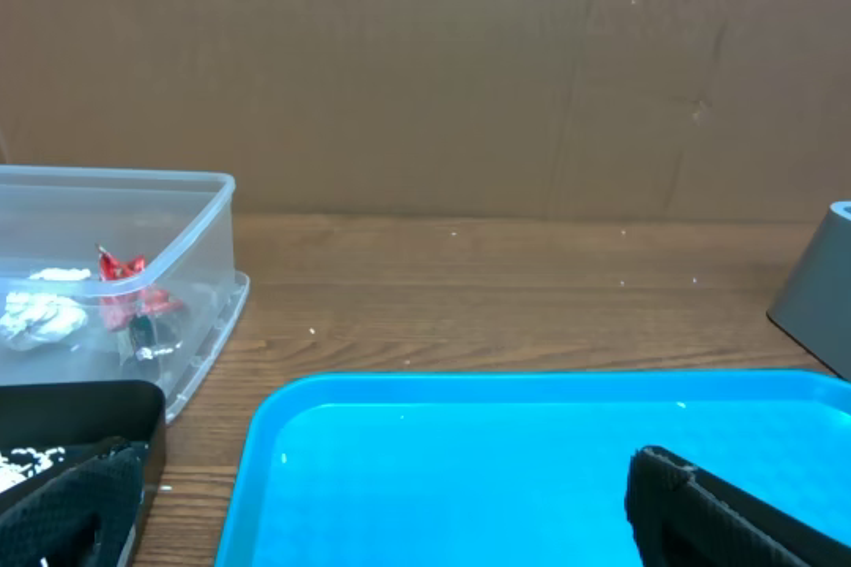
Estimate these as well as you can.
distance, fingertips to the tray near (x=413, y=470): 0.212 m
